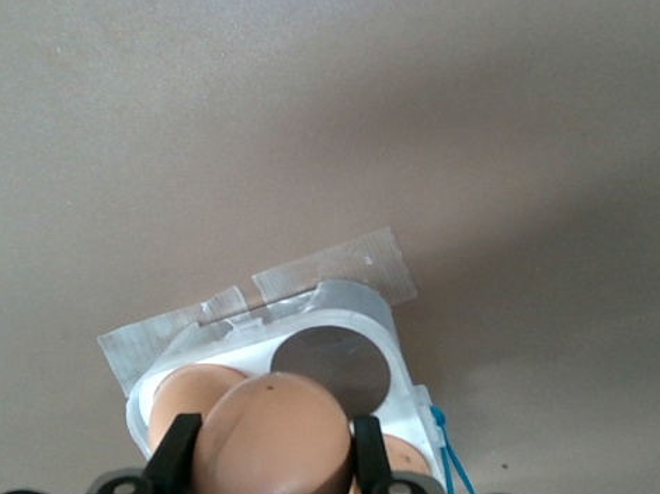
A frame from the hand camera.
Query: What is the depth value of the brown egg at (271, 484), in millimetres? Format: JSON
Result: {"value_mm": 129}
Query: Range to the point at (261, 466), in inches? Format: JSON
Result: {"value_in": 5}
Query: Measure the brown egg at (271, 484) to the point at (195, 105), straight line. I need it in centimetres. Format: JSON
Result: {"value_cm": 13}
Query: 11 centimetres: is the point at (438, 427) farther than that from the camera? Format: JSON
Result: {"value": true}
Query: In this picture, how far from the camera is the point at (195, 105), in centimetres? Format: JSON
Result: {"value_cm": 19}
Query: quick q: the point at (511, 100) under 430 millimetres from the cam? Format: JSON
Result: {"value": true}
